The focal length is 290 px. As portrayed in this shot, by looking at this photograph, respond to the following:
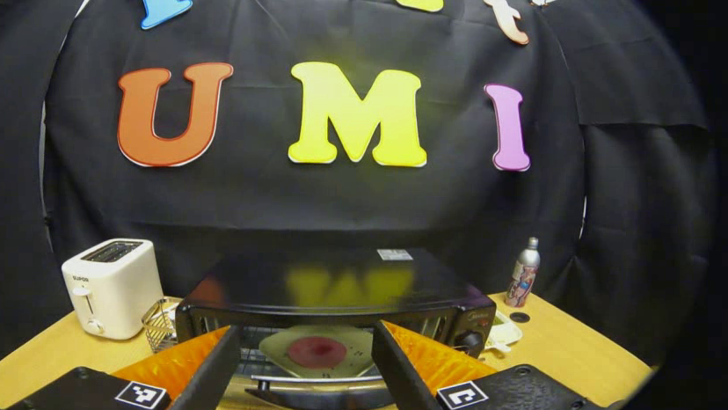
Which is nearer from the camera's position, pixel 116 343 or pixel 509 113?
pixel 116 343

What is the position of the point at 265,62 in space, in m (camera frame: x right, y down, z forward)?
(-0.219, -0.390, 0.562)

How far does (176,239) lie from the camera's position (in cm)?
50.8

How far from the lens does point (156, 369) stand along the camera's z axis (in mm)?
70

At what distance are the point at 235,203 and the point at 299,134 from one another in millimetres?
220

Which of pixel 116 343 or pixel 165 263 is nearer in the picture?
pixel 116 343

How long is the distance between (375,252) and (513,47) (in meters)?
0.874

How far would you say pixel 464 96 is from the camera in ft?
2.257

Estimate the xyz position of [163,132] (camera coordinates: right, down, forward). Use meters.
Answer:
(-0.440, -0.191, 0.491)

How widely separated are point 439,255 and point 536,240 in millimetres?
251

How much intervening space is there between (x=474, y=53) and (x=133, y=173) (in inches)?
38.80

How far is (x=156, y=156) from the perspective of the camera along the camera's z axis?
0.484 metres

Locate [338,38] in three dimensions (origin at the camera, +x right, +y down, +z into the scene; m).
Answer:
(-0.045, -0.493, 0.612)

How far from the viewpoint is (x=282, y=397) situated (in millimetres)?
238

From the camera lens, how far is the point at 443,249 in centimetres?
68.2

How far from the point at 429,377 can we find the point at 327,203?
1.718 feet

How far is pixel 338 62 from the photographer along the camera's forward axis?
0.618 meters

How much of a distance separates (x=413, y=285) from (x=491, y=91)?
684mm

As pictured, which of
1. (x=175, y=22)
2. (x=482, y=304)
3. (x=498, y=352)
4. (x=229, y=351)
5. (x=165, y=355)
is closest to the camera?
(x=165, y=355)

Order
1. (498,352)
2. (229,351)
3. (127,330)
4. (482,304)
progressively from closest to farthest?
(229,351) → (482,304) → (127,330) → (498,352)

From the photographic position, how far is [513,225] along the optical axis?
0.737 meters

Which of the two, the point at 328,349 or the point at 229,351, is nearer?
the point at 229,351

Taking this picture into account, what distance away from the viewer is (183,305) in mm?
196
